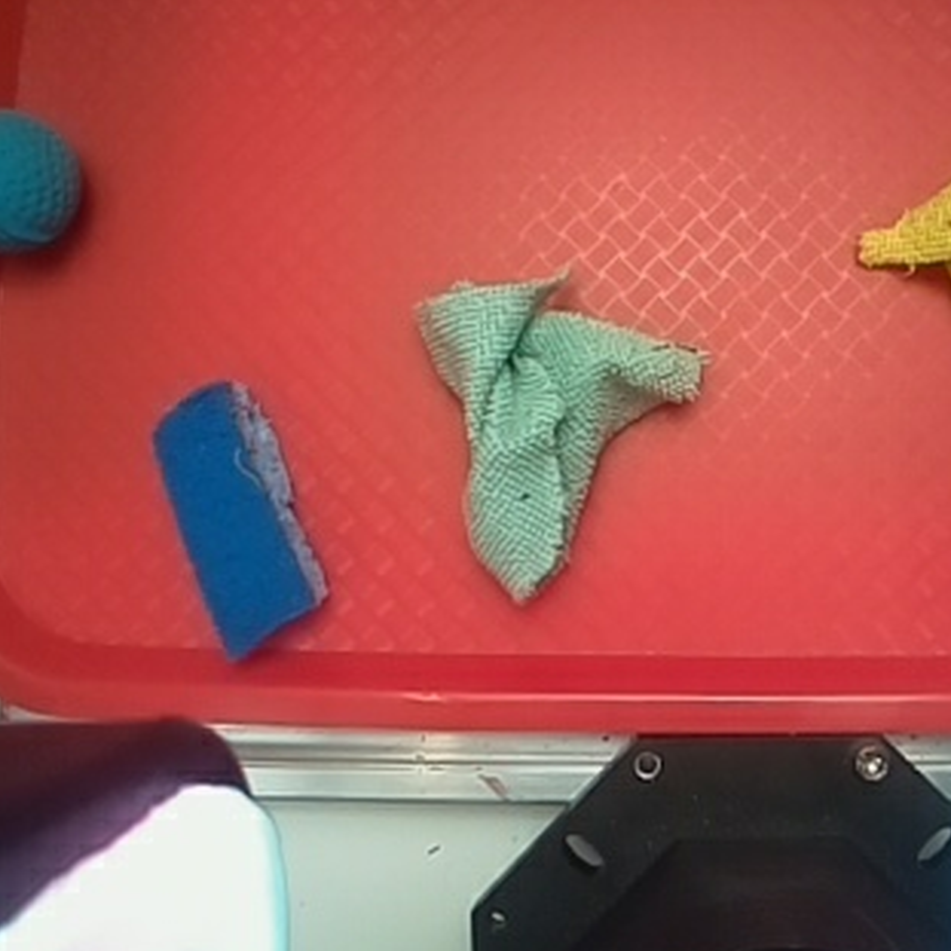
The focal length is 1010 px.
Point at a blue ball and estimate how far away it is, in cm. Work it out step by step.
Location: (7, 181)
Opposite edges: (4, 111), (4, 255)
Span in pixels = 255 - 111 = 144 px
Actual span: about 4.3 cm
Distance from the camera = focal length * actual span / span in pixels = 1010 * 4.3 / 144 = 30.2 cm
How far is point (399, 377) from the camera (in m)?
0.310
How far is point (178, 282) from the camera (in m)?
0.315
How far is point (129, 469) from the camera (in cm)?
31.0
